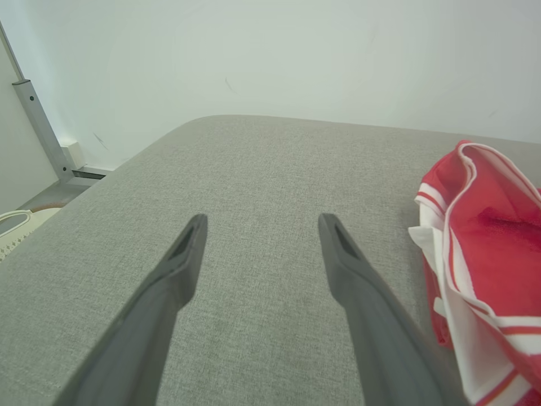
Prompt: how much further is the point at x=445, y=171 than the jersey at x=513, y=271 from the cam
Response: around 1.4 in

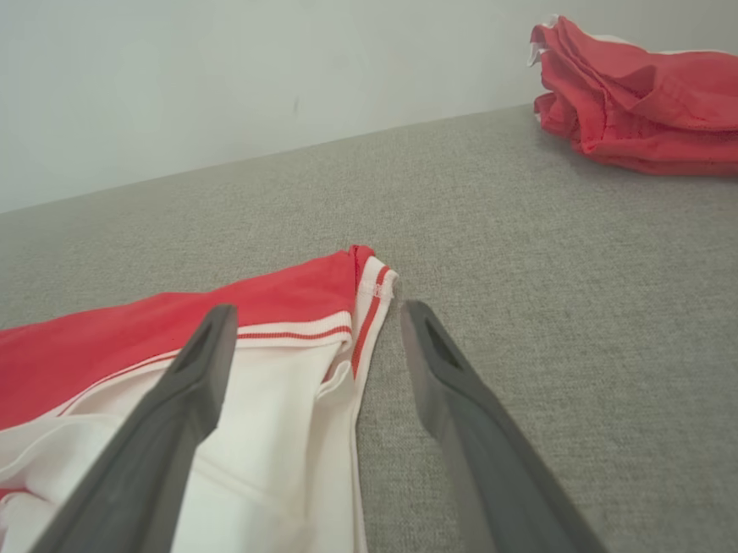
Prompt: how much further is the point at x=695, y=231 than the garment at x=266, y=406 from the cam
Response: around 2.2 in

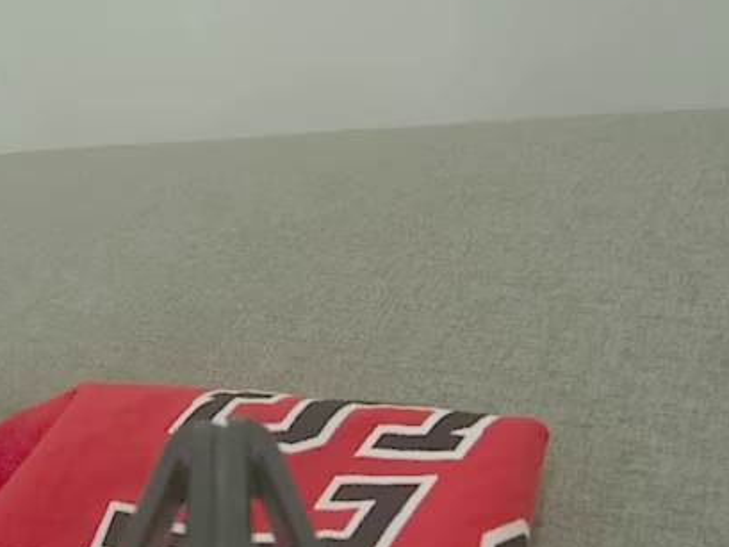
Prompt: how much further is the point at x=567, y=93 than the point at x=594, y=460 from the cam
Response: around 14.7 in

